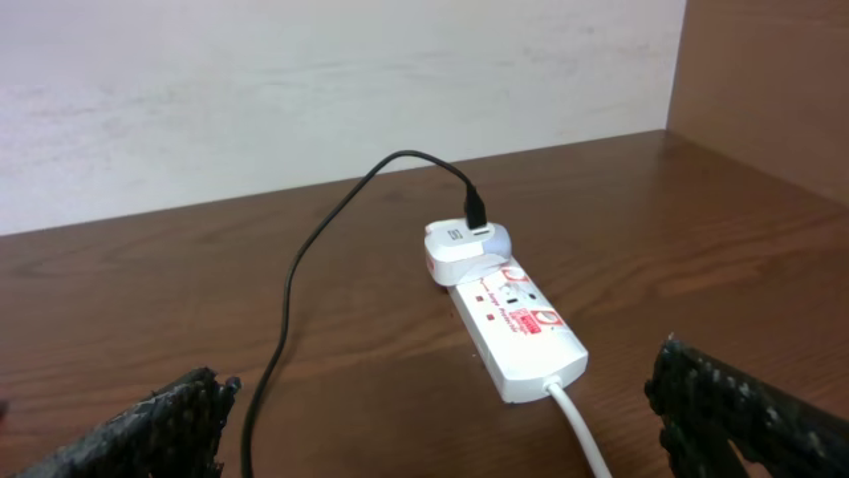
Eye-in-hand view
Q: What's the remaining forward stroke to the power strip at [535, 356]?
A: 156 millimetres.
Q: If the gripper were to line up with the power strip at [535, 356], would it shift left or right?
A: Right.
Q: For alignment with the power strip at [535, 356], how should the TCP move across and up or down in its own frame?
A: Right: 75 millimetres, then down: 120 millimetres.
